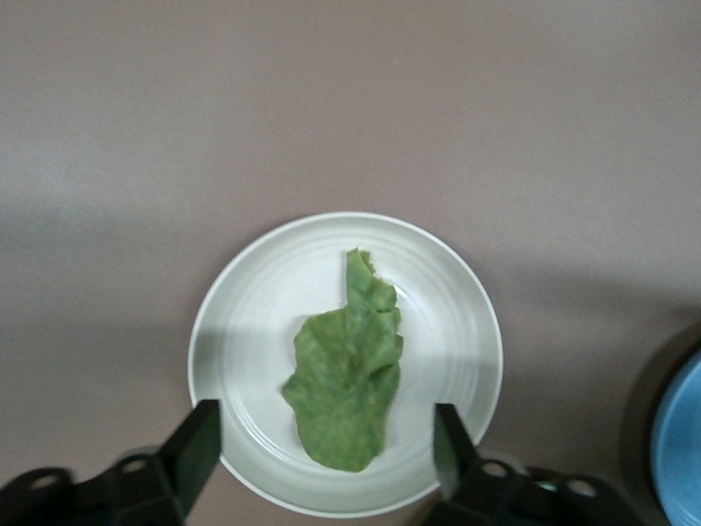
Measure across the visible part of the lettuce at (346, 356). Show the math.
Actual size ≈ 13.9 cm
Edges: (320, 463), (370, 262)
Apparent size = √((370 − 320)² + (463 − 262)²) = 207 px
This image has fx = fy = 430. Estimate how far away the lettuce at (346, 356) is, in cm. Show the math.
Distance from the camera = focal length × actual size ÷ apparent size = 430 × 13.9 ÷ 207 = 28.9 cm
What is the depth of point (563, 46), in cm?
28.5
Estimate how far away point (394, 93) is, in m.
0.28
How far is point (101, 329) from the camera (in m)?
0.28
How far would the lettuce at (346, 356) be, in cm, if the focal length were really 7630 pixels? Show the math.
Distance from the camera = focal length × actual size ÷ apparent size = 7630 × 13.9 ÷ 207 = 512.4 cm
